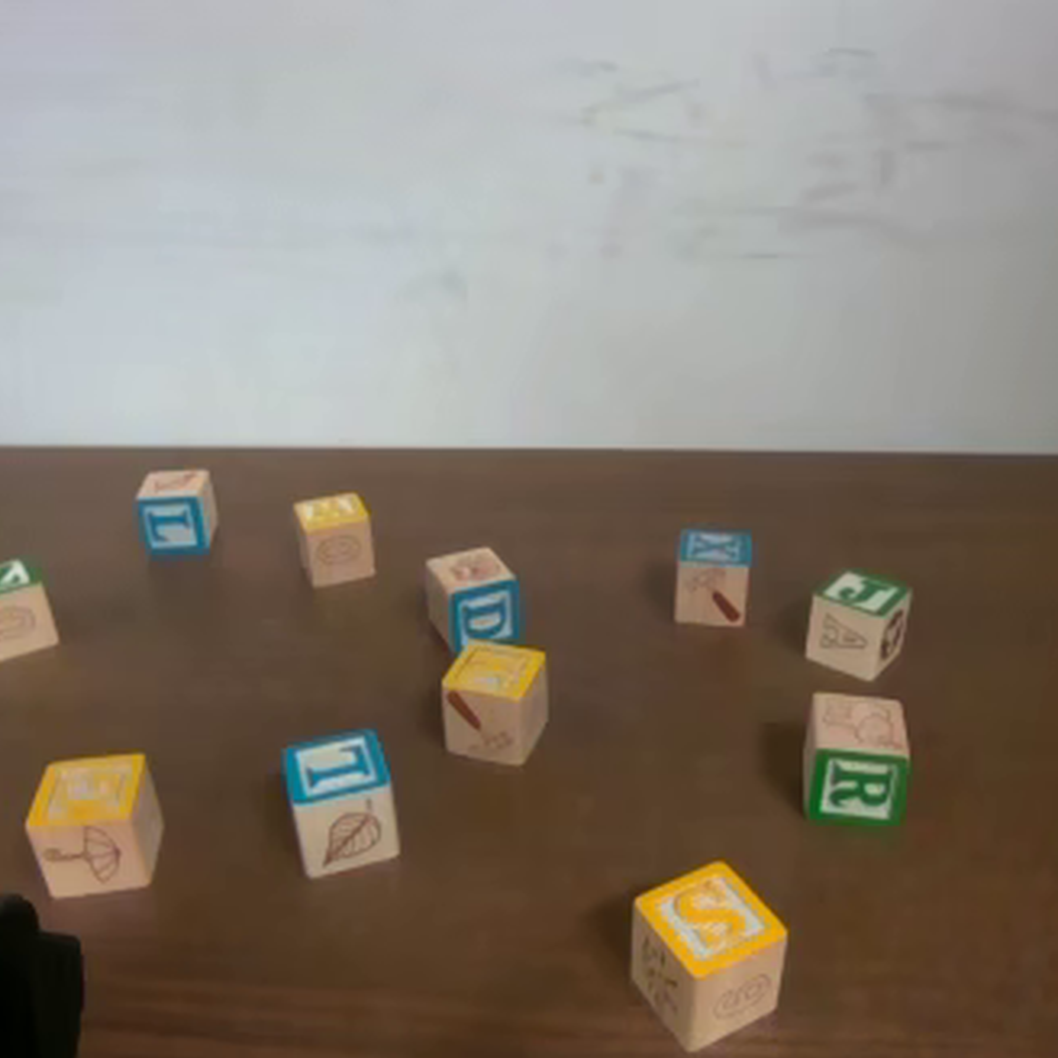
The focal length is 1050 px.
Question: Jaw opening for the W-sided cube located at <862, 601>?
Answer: Approximately 3.4 cm

